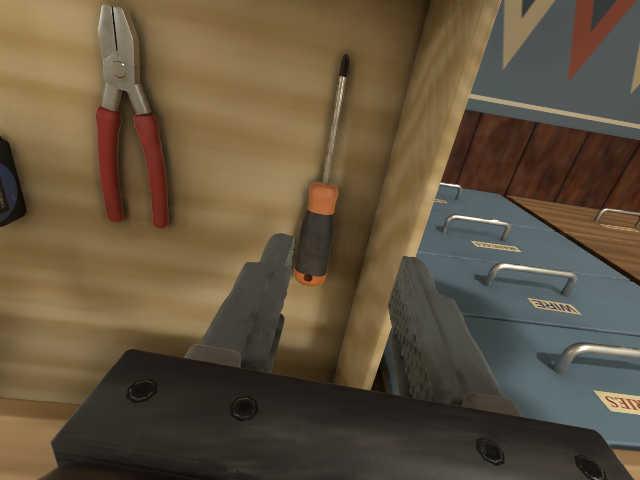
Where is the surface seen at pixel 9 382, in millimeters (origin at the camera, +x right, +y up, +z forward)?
(-393, -180, 414)

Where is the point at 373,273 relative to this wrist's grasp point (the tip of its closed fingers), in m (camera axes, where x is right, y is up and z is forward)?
(0.038, -0.016, 0.145)

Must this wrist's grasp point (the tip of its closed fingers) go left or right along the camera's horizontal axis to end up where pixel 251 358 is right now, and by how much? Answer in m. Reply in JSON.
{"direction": "left", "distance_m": 0.027}

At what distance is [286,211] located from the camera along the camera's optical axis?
12.43 inches

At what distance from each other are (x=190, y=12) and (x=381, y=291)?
257mm

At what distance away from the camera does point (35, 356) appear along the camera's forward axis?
0.395 meters

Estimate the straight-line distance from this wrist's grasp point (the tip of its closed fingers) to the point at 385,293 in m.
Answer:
0.113

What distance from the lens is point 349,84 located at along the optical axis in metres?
0.266

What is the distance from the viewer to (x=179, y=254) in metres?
0.335

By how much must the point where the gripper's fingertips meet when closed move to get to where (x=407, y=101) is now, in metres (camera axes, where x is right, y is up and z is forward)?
(0.060, 0.127, 0.112)

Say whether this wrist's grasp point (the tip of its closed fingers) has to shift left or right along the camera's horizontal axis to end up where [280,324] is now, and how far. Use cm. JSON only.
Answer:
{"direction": "left", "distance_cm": 2.6}

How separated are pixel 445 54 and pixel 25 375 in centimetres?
56.7

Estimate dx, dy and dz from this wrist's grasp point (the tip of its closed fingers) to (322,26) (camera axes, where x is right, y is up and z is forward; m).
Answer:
(-0.009, 0.176, 0.096)

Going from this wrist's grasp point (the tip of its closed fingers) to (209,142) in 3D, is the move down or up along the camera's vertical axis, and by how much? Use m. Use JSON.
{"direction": "up", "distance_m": 0.100}

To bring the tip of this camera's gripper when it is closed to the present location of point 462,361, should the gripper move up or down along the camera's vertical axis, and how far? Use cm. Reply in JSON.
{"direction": "down", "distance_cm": 1.8}

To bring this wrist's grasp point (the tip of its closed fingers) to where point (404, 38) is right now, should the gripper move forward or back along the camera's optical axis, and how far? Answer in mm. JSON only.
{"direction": "forward", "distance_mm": 100}

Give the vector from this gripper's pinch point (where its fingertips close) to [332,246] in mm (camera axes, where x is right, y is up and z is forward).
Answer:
(2, 8, 182)

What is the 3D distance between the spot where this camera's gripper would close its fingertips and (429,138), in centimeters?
11.3

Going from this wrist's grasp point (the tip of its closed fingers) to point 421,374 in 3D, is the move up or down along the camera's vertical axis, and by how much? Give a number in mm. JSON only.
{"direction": "down", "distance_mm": 27}

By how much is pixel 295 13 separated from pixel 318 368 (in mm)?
372
